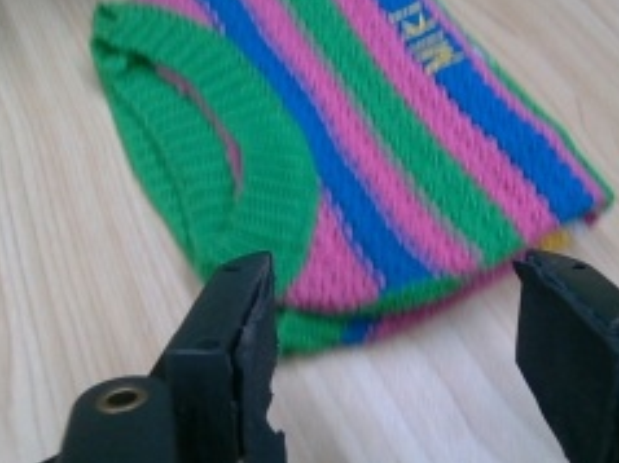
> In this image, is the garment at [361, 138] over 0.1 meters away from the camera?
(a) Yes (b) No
(a) Yes
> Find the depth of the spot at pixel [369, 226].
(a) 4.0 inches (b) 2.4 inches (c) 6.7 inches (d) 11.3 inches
(c) 6.7 inches
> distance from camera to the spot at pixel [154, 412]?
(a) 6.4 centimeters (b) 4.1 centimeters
(a) 6.4 centimeters
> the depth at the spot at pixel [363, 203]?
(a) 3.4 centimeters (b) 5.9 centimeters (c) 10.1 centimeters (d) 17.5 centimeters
(d) 17.5 centimeters
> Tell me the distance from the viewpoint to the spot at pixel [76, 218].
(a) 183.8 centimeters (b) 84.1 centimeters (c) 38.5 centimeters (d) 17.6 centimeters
(d) 17.6 centimeters
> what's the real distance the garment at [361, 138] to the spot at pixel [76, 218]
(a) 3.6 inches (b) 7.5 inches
(a) 3.6 inches
